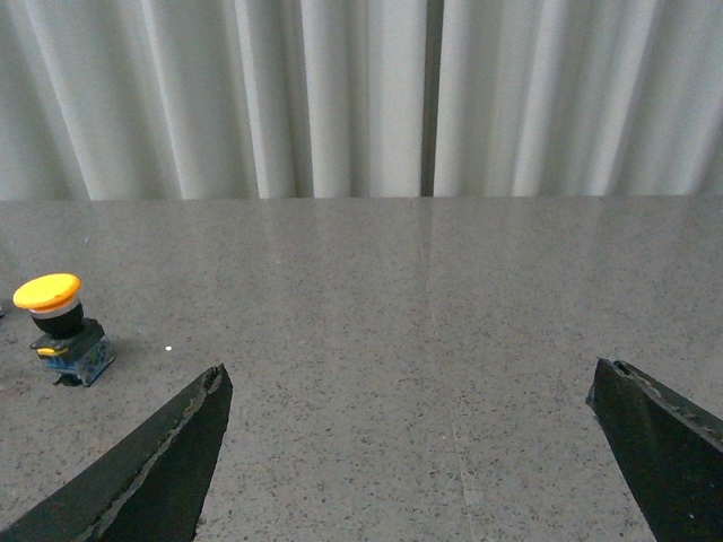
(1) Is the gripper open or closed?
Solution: The gripper is open.
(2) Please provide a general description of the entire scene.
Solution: The photo shows a speckled grey surface with a pale, pleated curtain behind it. A small object with a round yellow top and a dark base stands at the left. Two dark gripper fingers extend into view from the lower corners.
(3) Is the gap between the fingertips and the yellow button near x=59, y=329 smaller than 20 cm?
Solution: No
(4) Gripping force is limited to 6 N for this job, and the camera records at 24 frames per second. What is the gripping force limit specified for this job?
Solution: 6 N
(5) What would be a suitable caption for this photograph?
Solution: Yellow-topped object on a speckled grey surface
